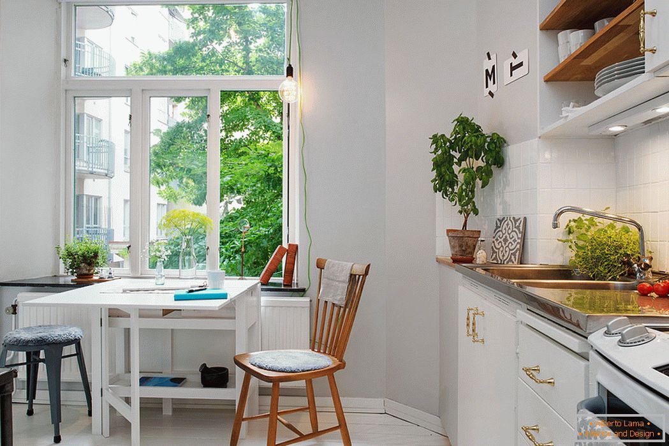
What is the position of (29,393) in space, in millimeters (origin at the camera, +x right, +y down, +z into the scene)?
(-1851, 1034, 3367)

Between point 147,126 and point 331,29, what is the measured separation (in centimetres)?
147

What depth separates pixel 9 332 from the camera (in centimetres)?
346

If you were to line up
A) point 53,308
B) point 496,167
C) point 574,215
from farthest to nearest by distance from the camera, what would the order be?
point 53,308, point 496,167, point 574,215

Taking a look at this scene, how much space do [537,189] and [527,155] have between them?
19 cm

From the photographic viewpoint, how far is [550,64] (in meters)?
2.43

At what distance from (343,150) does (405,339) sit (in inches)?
50.5

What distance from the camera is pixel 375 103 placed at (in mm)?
3658

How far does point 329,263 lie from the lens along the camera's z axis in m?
3.19

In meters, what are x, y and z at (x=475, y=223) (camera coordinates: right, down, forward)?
(0.84, 0.00, 3.30)

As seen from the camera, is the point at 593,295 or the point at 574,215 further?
the point at 574,215

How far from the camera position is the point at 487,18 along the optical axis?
10.1ft

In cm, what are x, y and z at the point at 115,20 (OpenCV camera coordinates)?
(-160, -148, 404)

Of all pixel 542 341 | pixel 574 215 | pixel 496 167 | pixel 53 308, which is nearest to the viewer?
pixel 542 341

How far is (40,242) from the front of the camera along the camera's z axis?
3863mm

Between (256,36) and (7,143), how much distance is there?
1795 millimetres

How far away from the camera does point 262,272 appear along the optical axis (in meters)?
3.83

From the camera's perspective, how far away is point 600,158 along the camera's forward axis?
8.02 ft

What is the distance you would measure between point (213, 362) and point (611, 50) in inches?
116

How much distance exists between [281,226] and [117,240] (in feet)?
3.96

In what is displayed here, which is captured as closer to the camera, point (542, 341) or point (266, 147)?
point (542, 341)

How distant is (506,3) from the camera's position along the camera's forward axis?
2.77 meters

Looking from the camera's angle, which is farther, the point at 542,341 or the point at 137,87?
the point at 137,87
